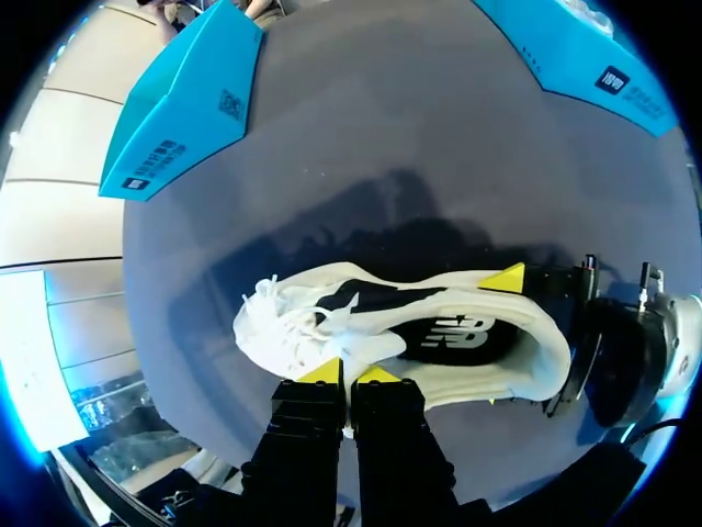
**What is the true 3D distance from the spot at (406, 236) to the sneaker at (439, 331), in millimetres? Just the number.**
92

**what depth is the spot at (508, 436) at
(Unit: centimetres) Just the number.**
18.0

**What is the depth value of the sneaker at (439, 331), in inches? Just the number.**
6.7

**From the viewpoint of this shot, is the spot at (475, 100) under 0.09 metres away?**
No.

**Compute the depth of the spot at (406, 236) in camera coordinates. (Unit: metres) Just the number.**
0.213

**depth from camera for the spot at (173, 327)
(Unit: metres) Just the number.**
0.349

